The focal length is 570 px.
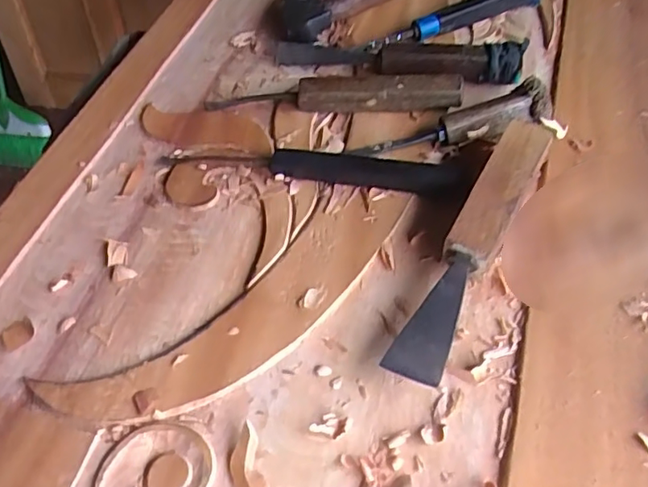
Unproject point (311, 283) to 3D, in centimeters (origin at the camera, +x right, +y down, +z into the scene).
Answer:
(-0.8, 2.7, 39.2)

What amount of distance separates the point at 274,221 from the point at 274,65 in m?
0.20

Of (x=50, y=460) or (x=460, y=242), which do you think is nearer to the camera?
(x=50, y=460)

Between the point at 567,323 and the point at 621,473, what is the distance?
0.302 ft

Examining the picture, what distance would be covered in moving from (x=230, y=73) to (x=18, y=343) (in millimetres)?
300

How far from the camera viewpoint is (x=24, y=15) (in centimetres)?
169.0

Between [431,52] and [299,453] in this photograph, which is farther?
[431,52]

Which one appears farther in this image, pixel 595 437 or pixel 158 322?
pixel 158 322

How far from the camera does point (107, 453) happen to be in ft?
1.10

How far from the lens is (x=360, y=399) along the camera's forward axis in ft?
1.15

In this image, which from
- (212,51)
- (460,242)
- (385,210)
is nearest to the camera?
(460,242)

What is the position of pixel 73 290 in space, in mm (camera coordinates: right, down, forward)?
(-179, 34, 408)

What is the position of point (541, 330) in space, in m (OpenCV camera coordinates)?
(0.138, 0.056, 0.363)

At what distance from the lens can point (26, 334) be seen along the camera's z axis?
387 mm

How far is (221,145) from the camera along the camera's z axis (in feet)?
1.59

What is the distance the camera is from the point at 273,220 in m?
0.43

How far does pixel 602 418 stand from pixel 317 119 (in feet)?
1.03

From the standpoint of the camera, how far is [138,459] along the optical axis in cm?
33.1

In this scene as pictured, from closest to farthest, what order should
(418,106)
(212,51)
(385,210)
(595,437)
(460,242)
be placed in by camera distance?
(595,437)
(460,242)
(385,210)
(418,106)
(212,51)

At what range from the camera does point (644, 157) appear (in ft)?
1.46

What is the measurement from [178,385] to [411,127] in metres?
0.28

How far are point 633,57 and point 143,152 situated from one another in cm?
44.1

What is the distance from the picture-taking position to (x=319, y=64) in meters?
0.53
